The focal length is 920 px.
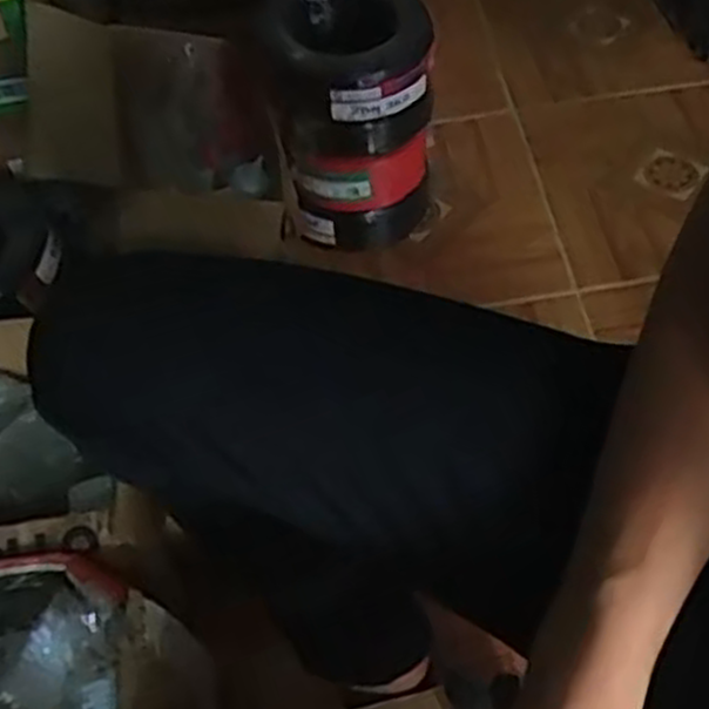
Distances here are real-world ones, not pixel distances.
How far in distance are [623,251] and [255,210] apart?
0.576 metres

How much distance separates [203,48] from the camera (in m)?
1.196

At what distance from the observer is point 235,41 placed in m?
1.199

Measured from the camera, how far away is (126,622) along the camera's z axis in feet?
2.607

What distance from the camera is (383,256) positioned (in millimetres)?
1289

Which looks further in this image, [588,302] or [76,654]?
[588,302]

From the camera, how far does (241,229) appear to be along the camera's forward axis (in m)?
1.141

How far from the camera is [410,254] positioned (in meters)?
1.296

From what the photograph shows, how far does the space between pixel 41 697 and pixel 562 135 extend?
1048mm

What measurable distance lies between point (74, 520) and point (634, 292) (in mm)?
749

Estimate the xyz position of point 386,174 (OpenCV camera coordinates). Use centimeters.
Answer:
(4.5, -24.3, 122.6)

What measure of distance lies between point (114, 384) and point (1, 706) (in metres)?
0.371

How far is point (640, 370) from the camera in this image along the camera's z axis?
423mm

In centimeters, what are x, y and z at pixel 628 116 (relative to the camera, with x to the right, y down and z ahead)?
(43.7, -38.0, 141.4)

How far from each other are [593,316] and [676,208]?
330 millimetres

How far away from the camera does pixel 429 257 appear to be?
128.9 centimetres

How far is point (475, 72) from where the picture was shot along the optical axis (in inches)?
58.04

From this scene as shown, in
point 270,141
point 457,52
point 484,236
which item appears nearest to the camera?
point 270,141

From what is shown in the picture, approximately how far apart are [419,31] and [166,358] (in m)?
0.726

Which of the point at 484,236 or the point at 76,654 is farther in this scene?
the point at 484,236

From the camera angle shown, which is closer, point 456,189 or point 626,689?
point 626,689

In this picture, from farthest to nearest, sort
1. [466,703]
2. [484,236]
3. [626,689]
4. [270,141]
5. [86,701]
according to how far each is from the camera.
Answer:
[484,236] → [270,141] → [86,701] → [466,703] → [626,689]

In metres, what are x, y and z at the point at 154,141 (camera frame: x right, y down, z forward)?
(-0.256, -0.277, 1.216)
